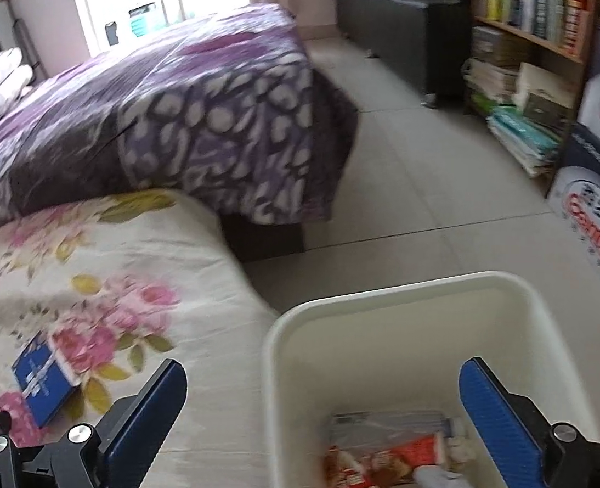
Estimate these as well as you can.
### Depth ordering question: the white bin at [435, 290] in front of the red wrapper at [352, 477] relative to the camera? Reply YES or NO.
YES

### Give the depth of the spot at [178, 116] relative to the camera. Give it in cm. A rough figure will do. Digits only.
43

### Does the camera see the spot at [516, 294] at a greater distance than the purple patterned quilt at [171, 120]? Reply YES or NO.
NO

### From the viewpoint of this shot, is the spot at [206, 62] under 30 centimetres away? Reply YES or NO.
NO

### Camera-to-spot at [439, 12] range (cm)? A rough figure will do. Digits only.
78

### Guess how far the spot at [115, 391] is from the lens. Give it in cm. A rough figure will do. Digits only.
22

